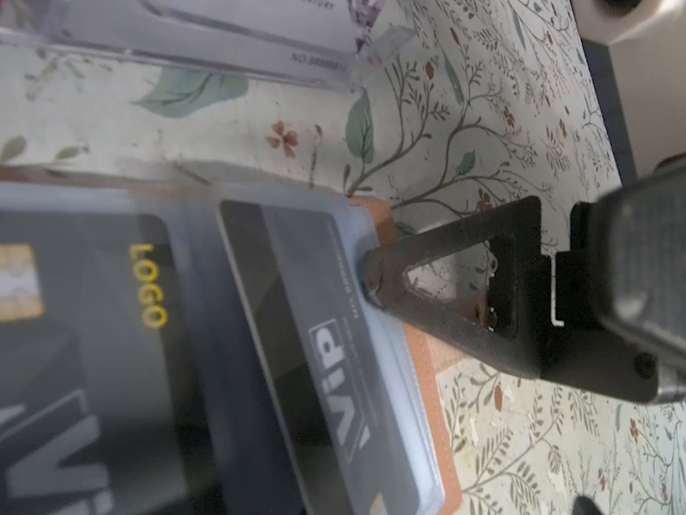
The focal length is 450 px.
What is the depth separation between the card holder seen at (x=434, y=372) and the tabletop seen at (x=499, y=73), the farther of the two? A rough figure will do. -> approximately 5 in
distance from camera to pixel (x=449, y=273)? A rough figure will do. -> approximately 7 in
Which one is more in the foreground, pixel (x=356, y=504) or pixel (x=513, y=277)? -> pixel (x=356, y=504)
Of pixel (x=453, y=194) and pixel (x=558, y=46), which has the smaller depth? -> pixel (x=453, y=194)
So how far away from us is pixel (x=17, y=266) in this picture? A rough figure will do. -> approximately 3 in
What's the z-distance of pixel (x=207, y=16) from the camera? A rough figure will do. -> approximately 5 in
